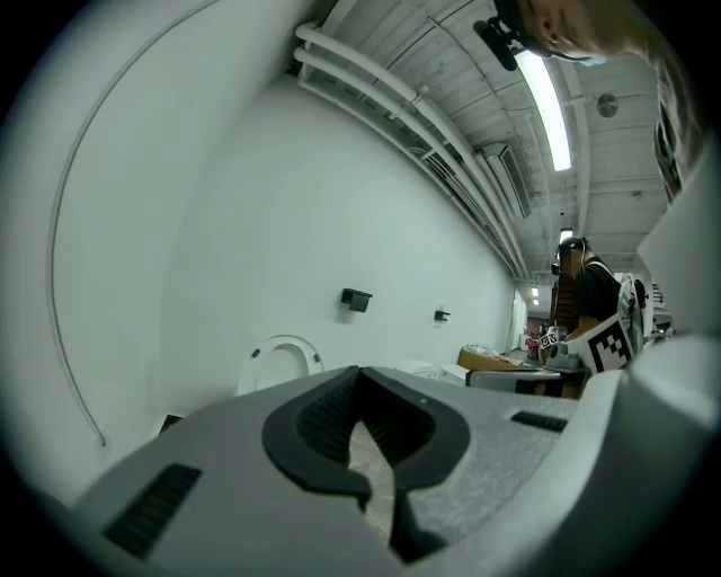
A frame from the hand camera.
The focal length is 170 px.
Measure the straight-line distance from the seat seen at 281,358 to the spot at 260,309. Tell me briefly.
They're about 0.35 m apart.
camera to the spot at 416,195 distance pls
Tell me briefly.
It's about 1.53 m away.
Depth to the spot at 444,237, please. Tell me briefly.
The spot at 444,237 sits about 1.81 m away.
